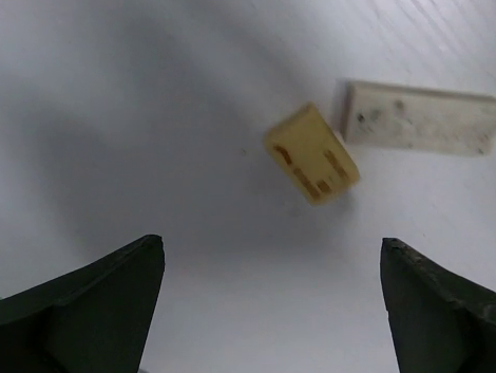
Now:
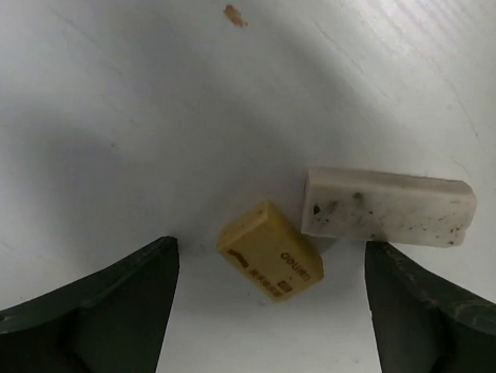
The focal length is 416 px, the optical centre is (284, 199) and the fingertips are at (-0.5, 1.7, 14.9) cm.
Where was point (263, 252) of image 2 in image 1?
[306, 150]
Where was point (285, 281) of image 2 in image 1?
[324, 181]
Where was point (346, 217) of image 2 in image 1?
[387, 125]
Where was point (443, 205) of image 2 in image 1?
[475, 112]
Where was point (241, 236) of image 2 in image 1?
[286, 133]
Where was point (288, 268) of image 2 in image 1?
[329, 167]
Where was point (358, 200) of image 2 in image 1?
[398, 108]
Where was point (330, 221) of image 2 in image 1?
[373, 130]
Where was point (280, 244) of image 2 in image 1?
[323, 142]
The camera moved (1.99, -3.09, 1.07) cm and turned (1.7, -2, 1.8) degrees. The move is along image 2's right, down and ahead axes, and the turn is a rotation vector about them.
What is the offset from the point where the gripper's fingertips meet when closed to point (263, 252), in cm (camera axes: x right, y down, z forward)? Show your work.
In image 1: (306, 150)
Lens distortion: small
Without the rotation = (306, 150) rotated by (-1.7, 2, -1.8) degrees = (319, 161)
Shift in y = 161 - 252 = -91 px
Pixels from centre = 161 - 199 = -38 px
Depth = (focal length × move down - pixels from centre × move ahead) / shift = (416 × (-3.09) - (-38) × 1.07) / (-91) = (-1285.44 - (-40.66)) / (-91) = -1244.78 / (-91) = 13.7 cm
Right of the camera = (x - centre x) × depth / focal length = (263 - 284) × 13.7 / 416 = -0.7 cm
Down from the camera = (y - centre y) × depth / focal length = (252 - 199) × 13.7 / 416 = 1.7 cm
Offset = (right, down, depth) - fingertips = (-0.7, 1.7, 13.7) - (-0.5, 1.7, 14.9) = (-0.2, 0.0, -1.2) cm
Between the fingers? yes
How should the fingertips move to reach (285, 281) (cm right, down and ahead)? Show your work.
In image 1: (324, 181)
Lens distortion: small
Without the rotation = (324, 181) rotated by (-1.7, 2, -1.8) degrees = (338, 192)
Shift in y = 192 - 281 = -89 px
Pixels from centre = 192 - 199 = -7 px
Depth = (focal length × move down - pixels from centre × move ahead) / shift = (416 × (-3.09) - (-7) × 1.07) / (-89) = (-1285.44 - (-7.49)) / (-89) = -1277.95 / (-89) = 14.4 cm
Right of the camera = (x - centre x) × depth / focal length = (285 - 284) × 14.4 / 416 = 0.0 cm
Down from the camera = (y - centre y) × depth / focal length = (281 - 199) × 14.4 / 416 = 2.8 cm
Offset = (right, down, depth) - fingertips = (0.0, 2.8, 14.4) - (-0.5, 1.7, 14.9) = (0.5, 1.1, -0.5) cm
Between the fingers? yes
